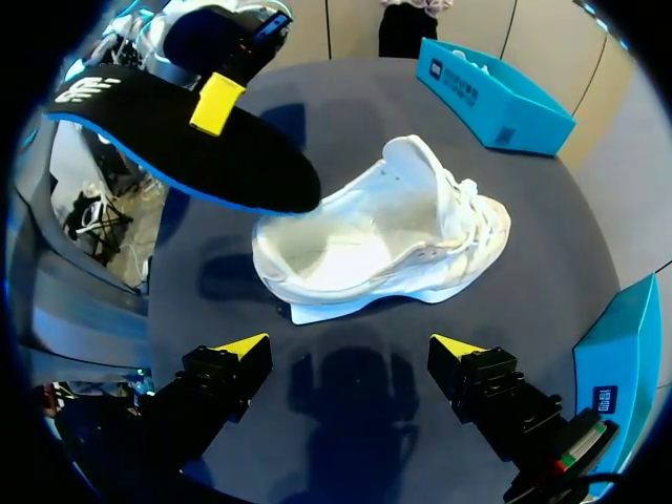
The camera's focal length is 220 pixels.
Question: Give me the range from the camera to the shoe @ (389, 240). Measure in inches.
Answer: 8.3 in

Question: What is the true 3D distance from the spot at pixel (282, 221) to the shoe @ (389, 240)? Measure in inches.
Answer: 4.0 in

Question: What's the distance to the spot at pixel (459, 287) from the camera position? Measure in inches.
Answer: 9.0 in

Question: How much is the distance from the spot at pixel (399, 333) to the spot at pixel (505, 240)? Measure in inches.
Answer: 6.5 in

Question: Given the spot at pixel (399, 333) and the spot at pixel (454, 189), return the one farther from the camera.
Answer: the spot at pixel (399, 333)

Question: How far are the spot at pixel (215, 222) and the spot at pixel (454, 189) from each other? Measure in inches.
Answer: 12.4 in

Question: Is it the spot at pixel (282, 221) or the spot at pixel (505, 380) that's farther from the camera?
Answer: the spot at pixel (282, 221)

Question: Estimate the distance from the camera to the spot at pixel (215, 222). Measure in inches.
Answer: 11.2 in

